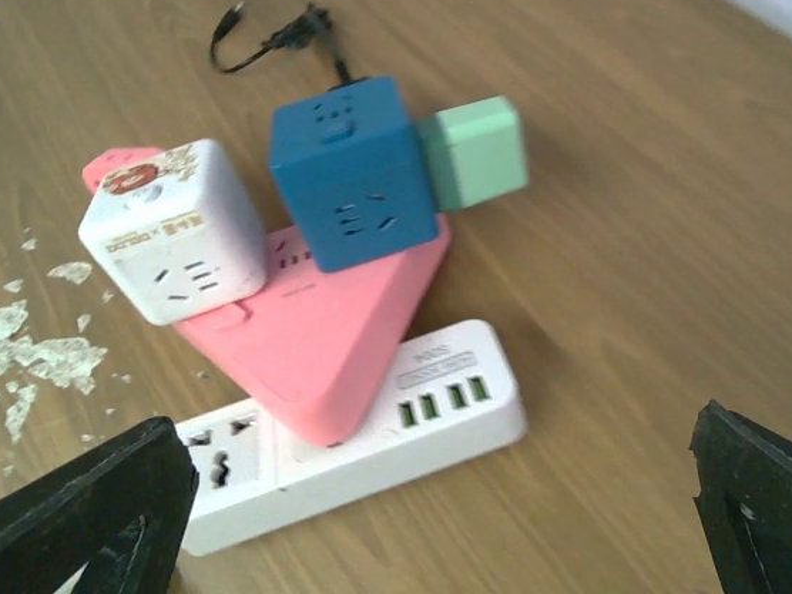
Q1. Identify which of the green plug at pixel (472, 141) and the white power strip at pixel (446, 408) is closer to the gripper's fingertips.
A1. white power strip

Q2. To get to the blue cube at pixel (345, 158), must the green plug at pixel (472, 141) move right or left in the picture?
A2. left

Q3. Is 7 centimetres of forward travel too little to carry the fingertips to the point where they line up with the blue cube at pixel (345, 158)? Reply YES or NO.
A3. YES

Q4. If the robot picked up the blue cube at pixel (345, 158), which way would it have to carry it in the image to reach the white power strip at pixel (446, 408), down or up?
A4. down

